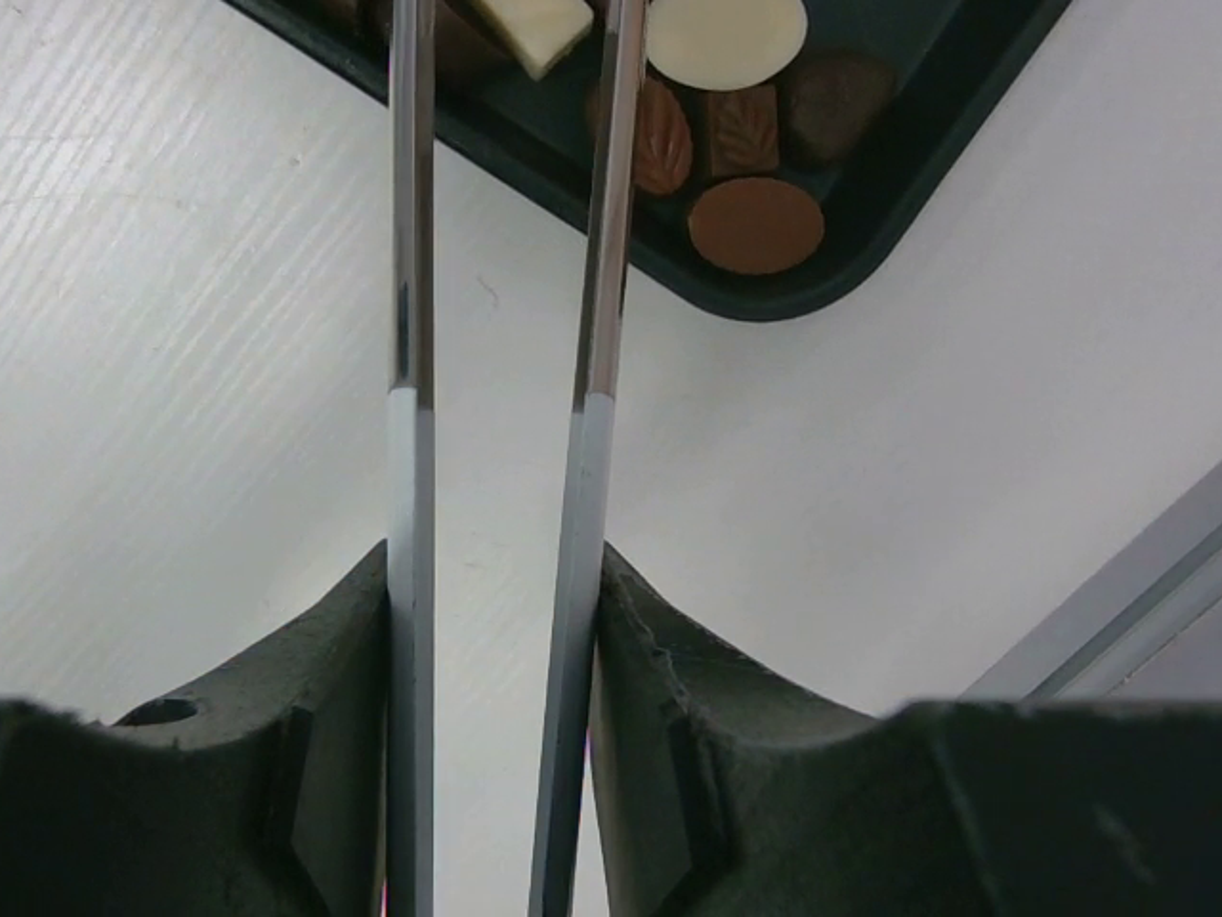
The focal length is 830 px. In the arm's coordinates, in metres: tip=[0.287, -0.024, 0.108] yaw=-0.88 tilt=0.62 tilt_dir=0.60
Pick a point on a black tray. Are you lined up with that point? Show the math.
Black tray: pixel (959, 46)
Going straight down, the gripper lands at: (475, 426)
Offset right in the image ≈ 0.126 m
Offset up in the image ≈ 0.102 m
Image right, in the arm's axes = (cos(yaw), sin(yaw)) = (cos(-0.88), sin(-0.88)) = (0.637, -0.771)
Image up, in the arm's axes = (-sin(yaw), cos(yaw)) = (0.771, 0.637)
Move = offset right × image right + offset up × image up = 0.126 × (0.637, -0.771) + 0.102 × (0.771, 0.637) = (0.159, -0.032) m
Goal = tip + move = (0.287, -0.024) + (0.159, -0.032) = (0.446, -0.056) m
Length of the move = √(0.159² + (-0.032)²) = 0.162 m
Lined up (within 0.02 m)? 0.162 ≥ 0.02, so no
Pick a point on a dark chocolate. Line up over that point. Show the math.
Dark chocolate: pixel (757, 224)
Going straight down, the gripper lands at: (475, 426)
Offset right in the image ≈ 0.073 m
Offset up in the image ≈ 0.057 m
Image right, in the arm's axes = (cos(yaw), sin(yaw)) = (cos(-0.88), sin(-0.88)) = (0.637, -0.771)
Image up, in the arm's axes = (-sin(yaw), cos(yaw)) = (0.771, 0.637)
Move = offset right × image right + offset up × image up = 0.073 × (0.637, -0.771) + 0.057 × (0.771, 0.637) = (0.090, -0.020) m
Goal = tip + move = (0.287, -0.024) + (0.090, -0.020) = (0.377, -0.044) m
Length of the move = √(0.090² + (-0.020)²) = 0.092 m
Already lined up (within 0.02 m)? 0.092 ≥ 0.02, so no
